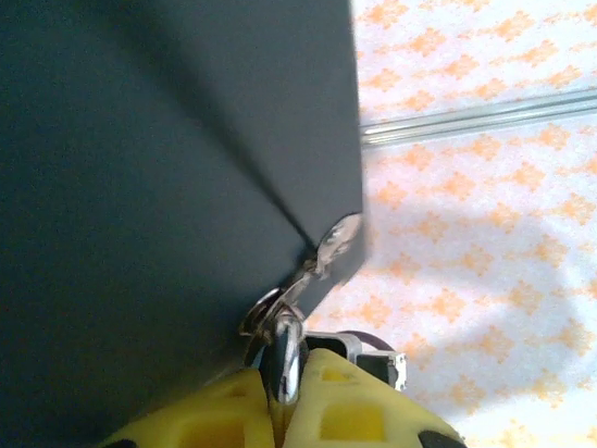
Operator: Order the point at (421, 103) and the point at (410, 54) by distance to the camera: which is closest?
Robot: The point at (410, 54) is the nearer one.
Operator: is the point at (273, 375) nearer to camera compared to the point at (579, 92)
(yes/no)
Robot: yes
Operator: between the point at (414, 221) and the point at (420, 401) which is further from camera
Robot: I'd go with the point at (414, 221).
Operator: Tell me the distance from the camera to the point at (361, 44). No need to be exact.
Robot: About 64 centimeters from the camera.
